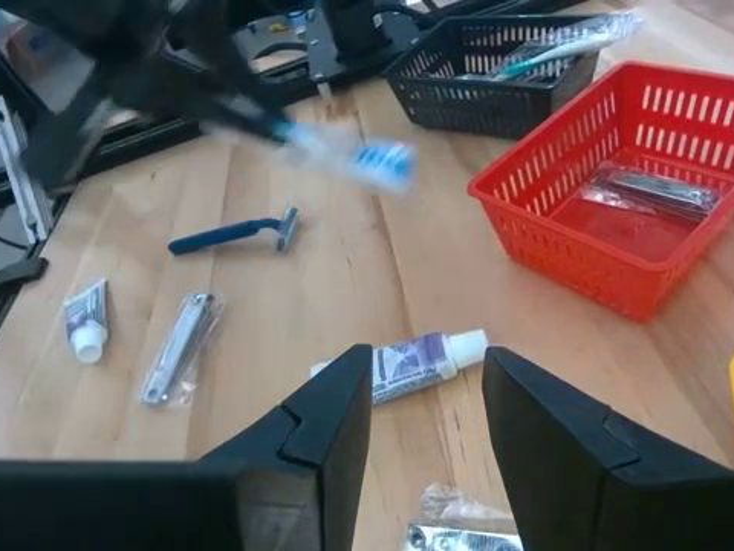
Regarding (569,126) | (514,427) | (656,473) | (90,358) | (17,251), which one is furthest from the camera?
(17,251)

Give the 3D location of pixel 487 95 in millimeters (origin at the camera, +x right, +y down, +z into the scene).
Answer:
(89, -132, 359)

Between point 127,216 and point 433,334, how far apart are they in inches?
14.23

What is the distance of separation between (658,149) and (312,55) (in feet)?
1.292

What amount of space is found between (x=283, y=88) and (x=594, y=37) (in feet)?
1.086

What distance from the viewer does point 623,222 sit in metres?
0.285

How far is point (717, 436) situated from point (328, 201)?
0.298 meters

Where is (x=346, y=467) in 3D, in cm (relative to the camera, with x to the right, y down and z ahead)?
(-0.3, 2.9, 7.5)

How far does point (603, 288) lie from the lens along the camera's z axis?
23.8cm

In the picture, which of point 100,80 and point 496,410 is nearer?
point 496,410

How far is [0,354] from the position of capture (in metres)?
0.393

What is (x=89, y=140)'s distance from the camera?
0.767ft

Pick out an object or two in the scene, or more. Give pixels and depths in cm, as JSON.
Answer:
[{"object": "silvery packet", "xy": [639, 192], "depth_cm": 29.1}, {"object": "blue razor", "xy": [234, 233], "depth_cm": 38.8}]

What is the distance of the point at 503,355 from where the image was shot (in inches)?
3.81

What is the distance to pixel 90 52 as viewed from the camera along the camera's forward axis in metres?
0.236

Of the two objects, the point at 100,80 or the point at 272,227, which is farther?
the point at 272,227

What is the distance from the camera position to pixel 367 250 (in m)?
0.343

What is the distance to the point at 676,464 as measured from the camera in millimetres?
58
